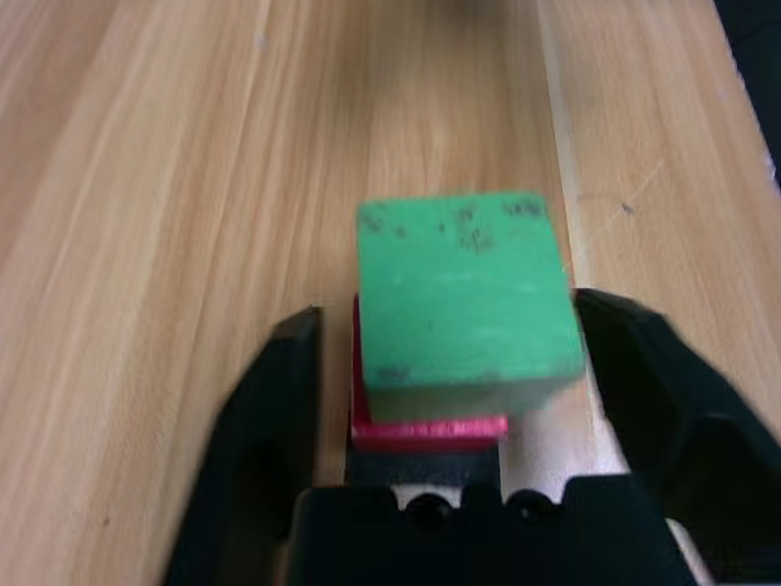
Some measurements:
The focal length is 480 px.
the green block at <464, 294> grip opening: 5 cm.
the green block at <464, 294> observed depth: 11 cm.
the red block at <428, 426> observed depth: 12 cm.
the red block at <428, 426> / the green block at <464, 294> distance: 4 cm.
